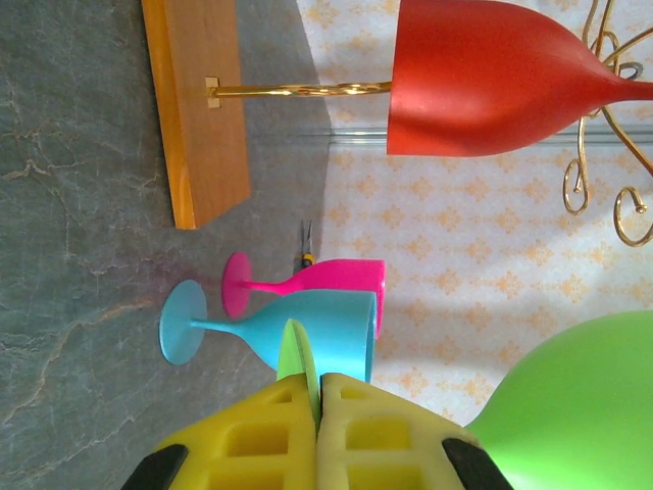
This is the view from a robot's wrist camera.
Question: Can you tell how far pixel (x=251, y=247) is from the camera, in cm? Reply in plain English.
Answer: In this image, the depth of pixel (x=251, y=247) is roughly 50.3 cm.

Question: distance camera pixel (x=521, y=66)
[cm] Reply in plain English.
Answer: From the lens, pixel (x=521, y=66) is about 18.5 cm away.

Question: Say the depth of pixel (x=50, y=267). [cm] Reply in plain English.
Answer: In this image, the depth of pixel (x=50, y=267) is roughly 21.8 cm.

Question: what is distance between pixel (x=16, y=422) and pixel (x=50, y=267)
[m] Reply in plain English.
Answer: The distance separating pixel (x=16, y=422) and pixel (x=50, y=267) is roughly 0.080 m.

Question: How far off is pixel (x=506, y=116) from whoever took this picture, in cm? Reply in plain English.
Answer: The camera is separated from pixel (x=506, y=116) by 19.5 cm.

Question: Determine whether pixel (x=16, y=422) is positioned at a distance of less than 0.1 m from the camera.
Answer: no

